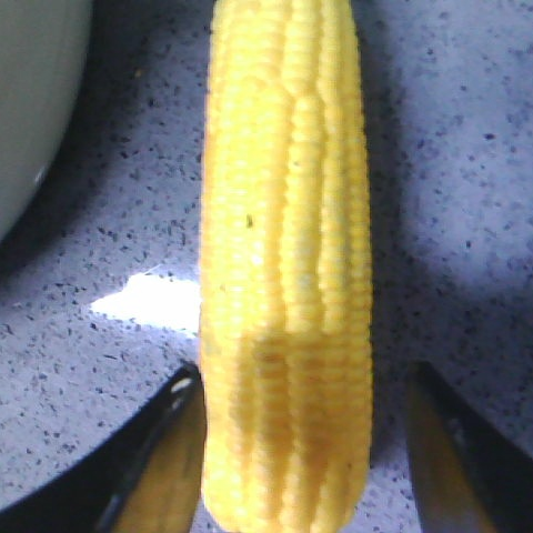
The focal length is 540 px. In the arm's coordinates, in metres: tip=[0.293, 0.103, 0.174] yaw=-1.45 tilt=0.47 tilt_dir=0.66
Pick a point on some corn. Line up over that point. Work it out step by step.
Corn: at (284, 254)
Where the gripper would land: (319, 391)
Offset right in the picture ≈ -0.006 m
Offset up in the picture ≈ 0.033 m
Picture right, in the arm's axes = (cos(yaw), sin(yaw)) = (cos(-1.45), sin(-1.45)) = (0.121, -0.993)
Picture up, in the arm's axes = (-sin(yaw), cos(yaw)) = (0.993, 0.121)
Move = offset right × picture right + offset up × picture up = -0.006 × (0.121, -0.993) + 0.033 × (0.993, 0.121) = (0.032, 0.010) m
New position = tip + move = (0.293, 0.103) + (0.032, 0.010) = (0.325, 0.113) m
Distance to move = √(0.032² + 0.010²) = 0.034 m
Lined up already (within 0.02 m)? 0.034 ≥ 0.02, so no
